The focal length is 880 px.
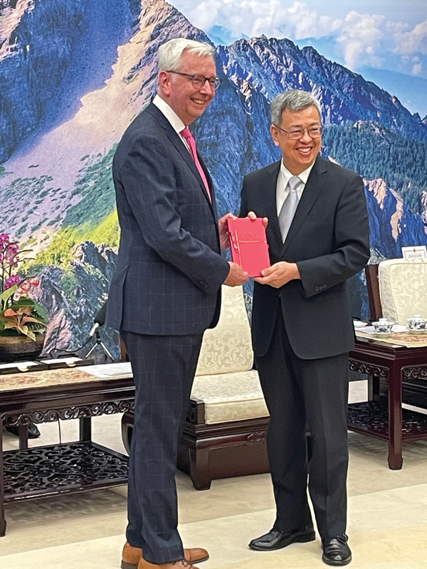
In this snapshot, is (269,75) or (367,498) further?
(269,75)

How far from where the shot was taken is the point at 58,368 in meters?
4.07

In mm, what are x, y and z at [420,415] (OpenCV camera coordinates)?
(1160, 730, 4938)

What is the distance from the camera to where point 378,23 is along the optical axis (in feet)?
24.3

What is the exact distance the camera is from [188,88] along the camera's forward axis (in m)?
2.71

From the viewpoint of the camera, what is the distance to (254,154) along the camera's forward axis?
22.9 ft

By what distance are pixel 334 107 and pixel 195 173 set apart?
4817 mm

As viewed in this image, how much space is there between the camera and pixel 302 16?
279 inches

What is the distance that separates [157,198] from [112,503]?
71.7 inches

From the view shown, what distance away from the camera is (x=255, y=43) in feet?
22.9

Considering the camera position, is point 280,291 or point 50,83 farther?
point 50,83

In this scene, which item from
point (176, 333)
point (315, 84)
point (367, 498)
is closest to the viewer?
point (176, 333)

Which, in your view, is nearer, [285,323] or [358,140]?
[285,323]

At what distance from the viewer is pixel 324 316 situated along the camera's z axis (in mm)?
3043

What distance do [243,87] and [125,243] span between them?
442cm

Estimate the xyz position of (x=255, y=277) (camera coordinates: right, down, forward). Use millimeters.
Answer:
(138, -25, 2932)

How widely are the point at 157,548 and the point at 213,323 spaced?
2.42 feet

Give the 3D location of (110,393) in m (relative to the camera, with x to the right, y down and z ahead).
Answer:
(-0.45, 0.47, 3.82)

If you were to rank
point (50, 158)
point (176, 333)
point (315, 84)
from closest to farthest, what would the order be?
point (176, 333) < point (50, 158) < point (315, 84)

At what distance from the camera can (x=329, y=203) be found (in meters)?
3.04

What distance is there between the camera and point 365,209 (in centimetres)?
305

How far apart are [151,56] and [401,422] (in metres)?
3.42

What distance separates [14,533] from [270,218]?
5.45 feet
